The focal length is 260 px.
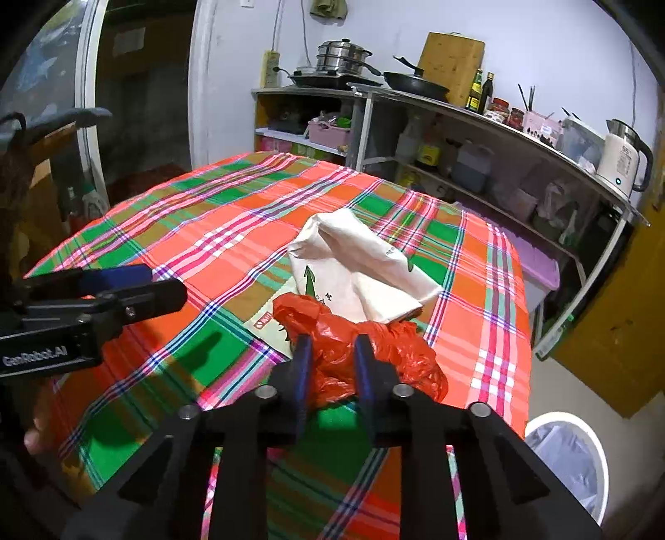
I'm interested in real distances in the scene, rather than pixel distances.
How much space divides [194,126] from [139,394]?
142.3 cm

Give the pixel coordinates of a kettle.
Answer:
(624, 158)

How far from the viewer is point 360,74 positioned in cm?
94.9

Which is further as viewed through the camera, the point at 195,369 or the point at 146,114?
the point at 146,114

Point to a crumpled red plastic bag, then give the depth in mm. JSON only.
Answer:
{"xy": [396, 349], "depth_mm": 133}

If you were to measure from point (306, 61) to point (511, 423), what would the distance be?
181.1cm

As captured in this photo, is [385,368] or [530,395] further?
[530,395]

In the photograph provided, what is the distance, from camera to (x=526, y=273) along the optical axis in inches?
27.50

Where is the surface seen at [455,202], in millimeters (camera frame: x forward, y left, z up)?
(1048, -579, 357)

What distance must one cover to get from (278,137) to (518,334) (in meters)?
1.343

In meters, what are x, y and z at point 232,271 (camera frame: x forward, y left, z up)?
(0.226, 0.092, 0.007)

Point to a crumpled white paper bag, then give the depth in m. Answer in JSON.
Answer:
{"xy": [358, 266], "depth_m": 0.159}

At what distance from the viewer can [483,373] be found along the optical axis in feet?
0.550

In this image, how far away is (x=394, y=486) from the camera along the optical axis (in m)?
0.107

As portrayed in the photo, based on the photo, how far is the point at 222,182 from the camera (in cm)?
39.1

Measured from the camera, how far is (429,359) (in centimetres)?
13.2

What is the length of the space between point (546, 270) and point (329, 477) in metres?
0.996

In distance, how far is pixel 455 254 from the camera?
29.6 cm

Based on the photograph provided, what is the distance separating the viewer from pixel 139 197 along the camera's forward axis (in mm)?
331

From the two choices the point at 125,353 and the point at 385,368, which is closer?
the point at 385,368

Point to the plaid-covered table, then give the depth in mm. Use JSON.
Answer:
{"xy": [233, 224], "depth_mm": 282}

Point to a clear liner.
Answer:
(570, 457)
